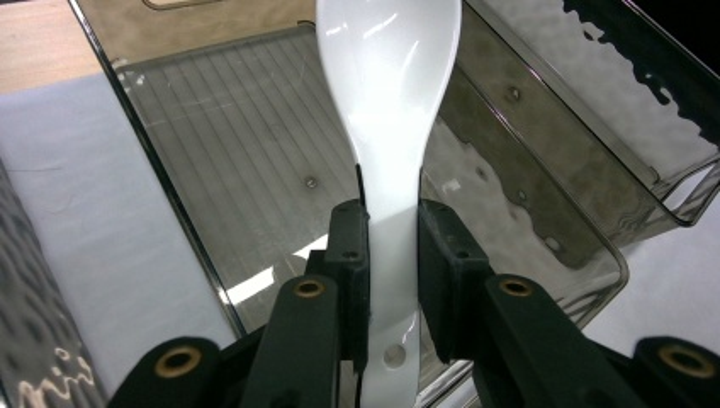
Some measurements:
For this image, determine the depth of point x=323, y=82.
Approx. 10.3in.
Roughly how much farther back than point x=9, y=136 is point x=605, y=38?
Approx. 4.3in.
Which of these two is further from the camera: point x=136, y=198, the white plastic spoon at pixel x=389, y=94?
Point x=136, y=198.
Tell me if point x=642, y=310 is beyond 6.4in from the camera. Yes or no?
Yes.
